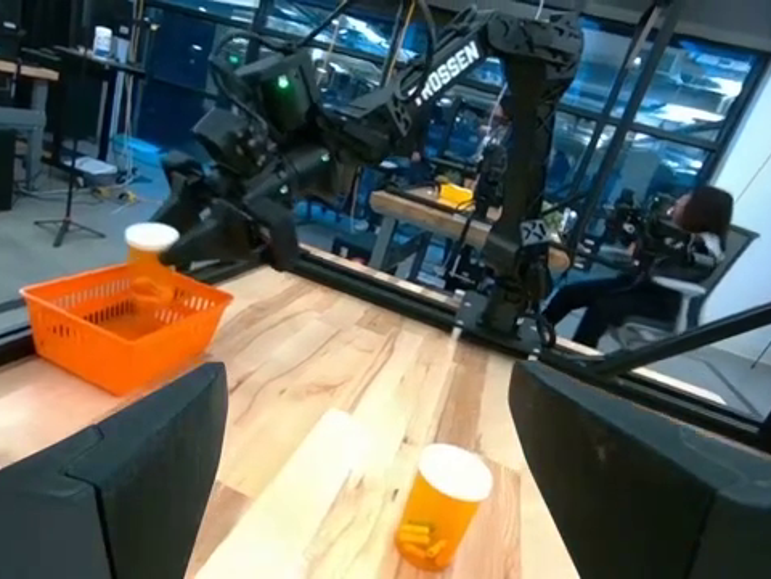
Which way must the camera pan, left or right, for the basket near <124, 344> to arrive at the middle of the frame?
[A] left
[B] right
A
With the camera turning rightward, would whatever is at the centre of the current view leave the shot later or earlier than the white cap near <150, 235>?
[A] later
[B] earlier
A
